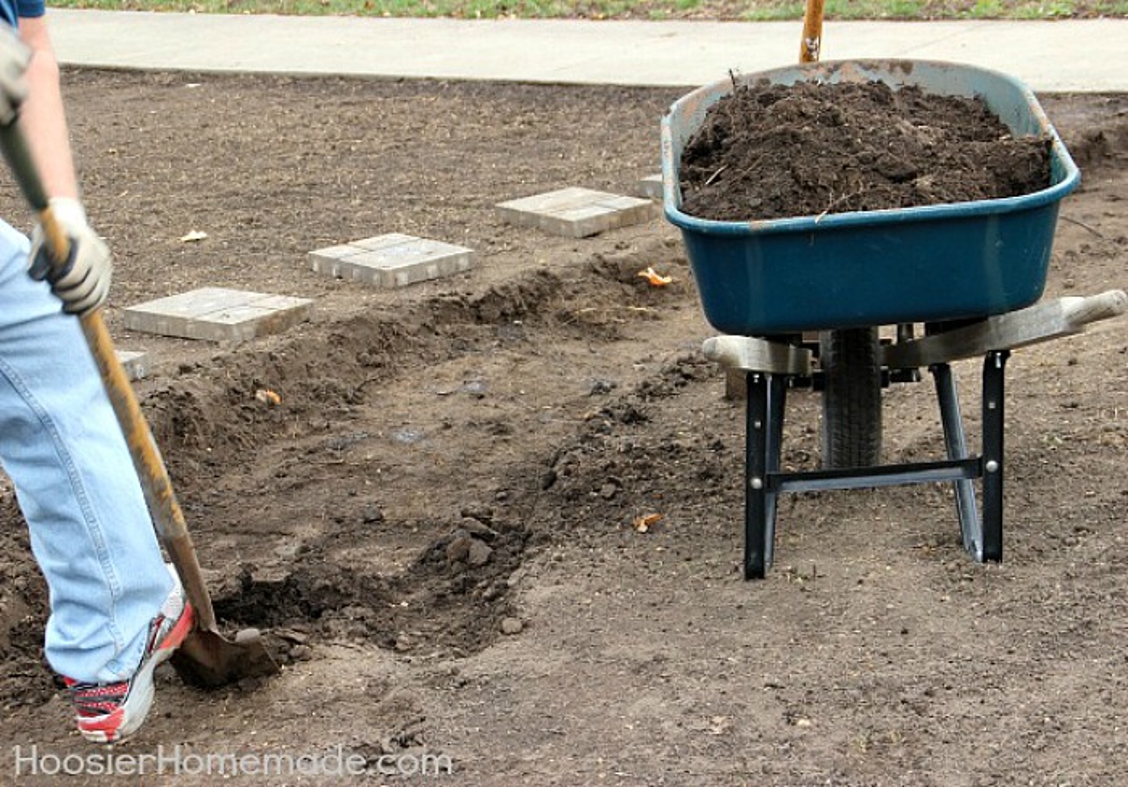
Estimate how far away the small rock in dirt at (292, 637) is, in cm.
369.3
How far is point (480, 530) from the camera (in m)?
4.270
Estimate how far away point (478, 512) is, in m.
4.395
